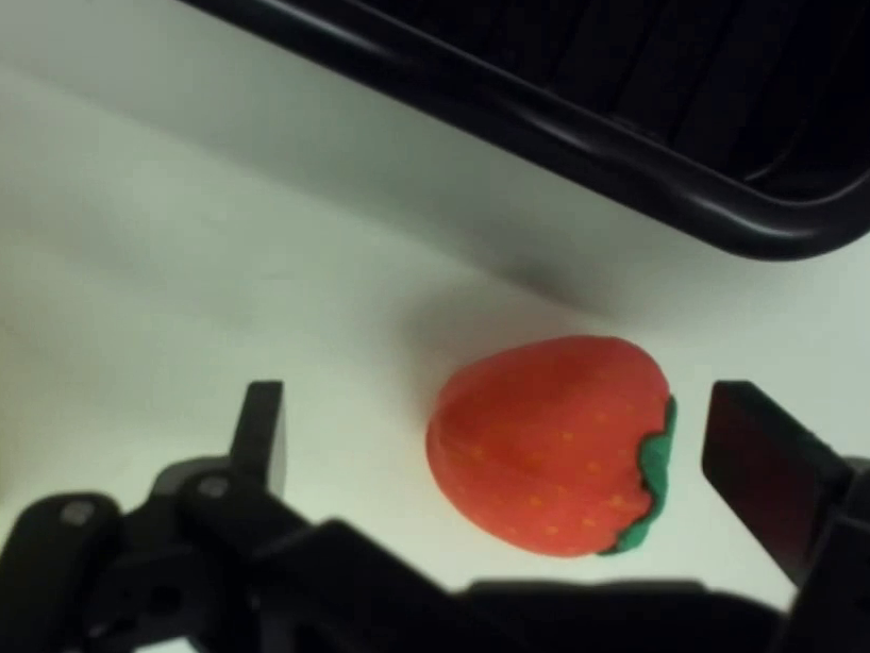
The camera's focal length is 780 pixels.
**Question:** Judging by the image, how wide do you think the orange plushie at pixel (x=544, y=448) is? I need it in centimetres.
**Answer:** 5.1 cm or so.

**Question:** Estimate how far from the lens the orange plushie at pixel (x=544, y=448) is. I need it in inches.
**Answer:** Looks like 6.4 in.

